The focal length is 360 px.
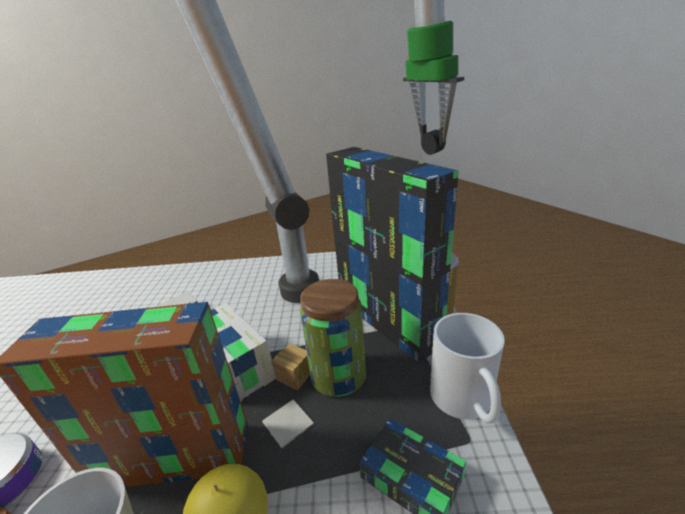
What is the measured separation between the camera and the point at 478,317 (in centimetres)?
45.0

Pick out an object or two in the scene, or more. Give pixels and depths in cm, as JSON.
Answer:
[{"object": "box", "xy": [413, 470], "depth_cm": 36.5}, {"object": "jar", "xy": [334, 336], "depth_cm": 42.6}, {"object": "mug", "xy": [465, 373], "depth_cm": 40.4}]

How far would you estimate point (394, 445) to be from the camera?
39.0 cm

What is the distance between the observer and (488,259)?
2438 millimetres

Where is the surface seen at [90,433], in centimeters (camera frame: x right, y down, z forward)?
(-25.0, 17.6, 35.4)

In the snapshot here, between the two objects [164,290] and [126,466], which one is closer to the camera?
[126,466]

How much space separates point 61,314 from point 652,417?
1930 mm

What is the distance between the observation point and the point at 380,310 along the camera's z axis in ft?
1.844

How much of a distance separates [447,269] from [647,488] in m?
1.313

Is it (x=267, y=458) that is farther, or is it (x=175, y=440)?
(x=267, y=458)

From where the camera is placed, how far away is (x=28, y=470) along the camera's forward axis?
40.9cm

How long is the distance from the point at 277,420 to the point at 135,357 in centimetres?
21.5

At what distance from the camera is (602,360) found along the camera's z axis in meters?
1.621

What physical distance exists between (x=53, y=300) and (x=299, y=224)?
57.7 centimetres

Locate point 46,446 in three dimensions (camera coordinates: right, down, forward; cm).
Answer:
(-37.7, 24.2, 45.4)

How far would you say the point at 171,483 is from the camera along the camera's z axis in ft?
1.315

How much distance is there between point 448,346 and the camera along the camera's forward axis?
481 millimetres

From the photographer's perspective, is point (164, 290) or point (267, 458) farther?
point (164, 290)
